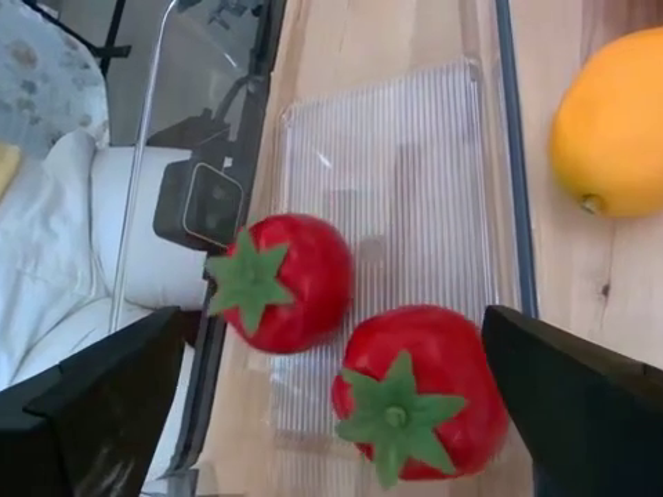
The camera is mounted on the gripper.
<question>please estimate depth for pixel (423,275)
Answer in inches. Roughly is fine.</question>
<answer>Estimated at 9 inches.</answer>
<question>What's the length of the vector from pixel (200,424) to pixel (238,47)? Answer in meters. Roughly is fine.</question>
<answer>Roughly 0.25 meters.</answer>
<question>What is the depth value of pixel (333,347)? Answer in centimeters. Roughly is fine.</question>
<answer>Approximately 24 centimeters.</answer>
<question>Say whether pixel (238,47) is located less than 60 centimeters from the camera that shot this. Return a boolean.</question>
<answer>True</answer>
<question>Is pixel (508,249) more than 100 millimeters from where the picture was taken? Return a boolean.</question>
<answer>True</answer>
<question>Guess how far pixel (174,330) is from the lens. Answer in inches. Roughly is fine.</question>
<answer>Roughly 4 inches from the viewpoint.</answer>
